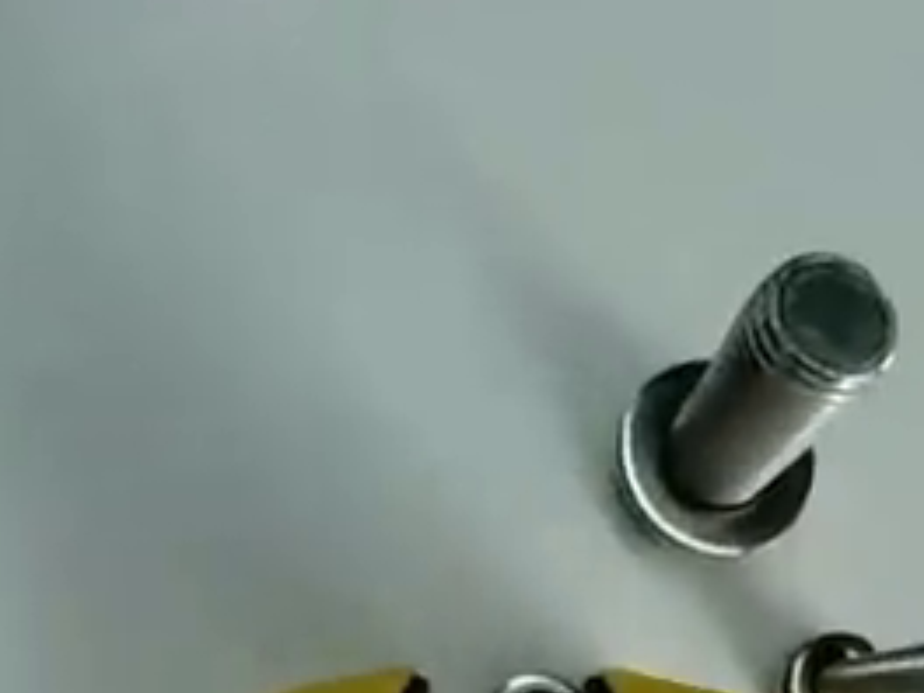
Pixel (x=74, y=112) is 0.0 cm above the work surface.
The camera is 13.8 cm above the work surface.
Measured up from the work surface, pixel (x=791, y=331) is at 6.7 cm.
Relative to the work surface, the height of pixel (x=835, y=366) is 6.6 cm.
